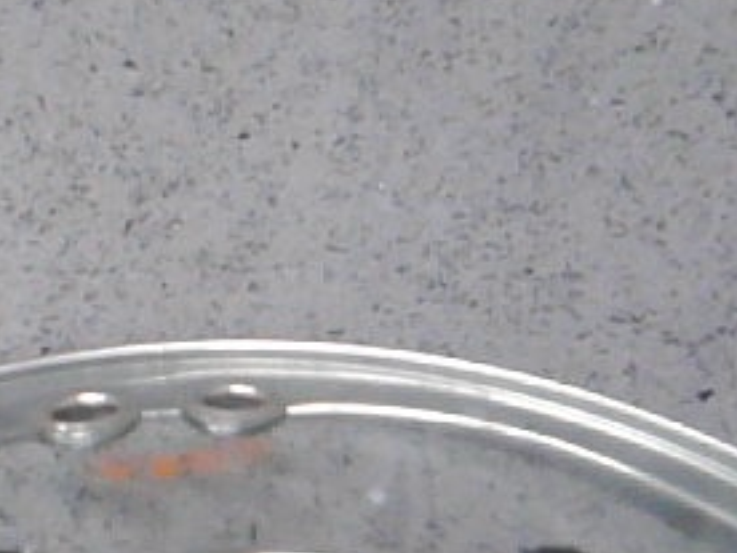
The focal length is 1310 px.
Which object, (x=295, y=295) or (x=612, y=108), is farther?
(x=612, y=108)

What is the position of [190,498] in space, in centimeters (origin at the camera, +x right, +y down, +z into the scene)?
(-3.0, 3.8, 22.0)

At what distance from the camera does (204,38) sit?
30.4 centimetres

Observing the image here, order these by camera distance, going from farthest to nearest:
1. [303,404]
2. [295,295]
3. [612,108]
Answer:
1. [612,108]
2. [295,295]
3. [303,404]

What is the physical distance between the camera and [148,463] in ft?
0.732

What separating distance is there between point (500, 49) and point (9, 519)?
166mm

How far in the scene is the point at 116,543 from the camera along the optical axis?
0.212 m

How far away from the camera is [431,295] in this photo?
0.851ft

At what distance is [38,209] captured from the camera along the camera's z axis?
10.23 inches

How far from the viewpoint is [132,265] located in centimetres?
25.3

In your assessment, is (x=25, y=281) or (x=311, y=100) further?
(x=311, y=100)

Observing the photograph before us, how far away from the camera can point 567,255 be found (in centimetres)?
27.2

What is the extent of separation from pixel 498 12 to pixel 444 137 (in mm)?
50

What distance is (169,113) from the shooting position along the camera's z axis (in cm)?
28.5

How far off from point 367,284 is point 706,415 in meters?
0.068

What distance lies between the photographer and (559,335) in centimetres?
25.7

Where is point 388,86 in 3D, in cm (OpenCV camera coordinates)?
(0.4, -4.3, 30.1)

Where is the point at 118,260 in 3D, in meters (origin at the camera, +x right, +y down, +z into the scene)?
(-0.049, -0.003, 0.254)

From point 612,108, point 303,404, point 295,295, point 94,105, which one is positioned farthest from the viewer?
point 612,108

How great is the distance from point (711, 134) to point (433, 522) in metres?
0.126

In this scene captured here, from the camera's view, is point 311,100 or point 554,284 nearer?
point 554,284

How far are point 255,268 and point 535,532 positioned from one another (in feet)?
0.247

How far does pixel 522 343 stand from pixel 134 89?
0.103 meters
